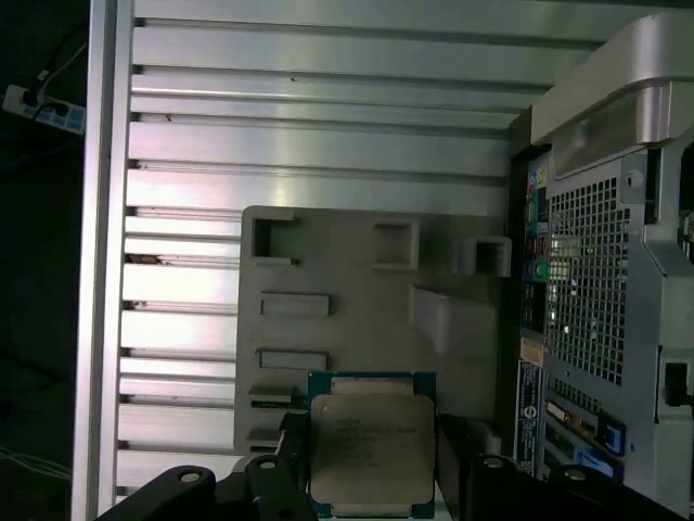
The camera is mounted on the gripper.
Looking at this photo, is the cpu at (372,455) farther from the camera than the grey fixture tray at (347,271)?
No
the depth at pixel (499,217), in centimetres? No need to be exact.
It's roughly 35 centimetres from the lens.
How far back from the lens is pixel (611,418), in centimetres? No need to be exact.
Depth: 22 centimetres.
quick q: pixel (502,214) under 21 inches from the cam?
Yes
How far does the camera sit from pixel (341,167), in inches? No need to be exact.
I'd estimate 14 inches.
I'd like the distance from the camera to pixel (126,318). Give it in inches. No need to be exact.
Pixel (126,318) sits about 14 inches away.
